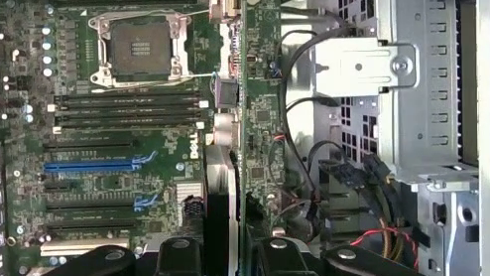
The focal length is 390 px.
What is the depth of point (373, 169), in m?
0.316
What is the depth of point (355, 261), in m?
0.096
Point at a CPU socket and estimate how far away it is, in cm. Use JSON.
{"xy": [142, 44], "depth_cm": 39.3}
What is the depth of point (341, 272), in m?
0.094
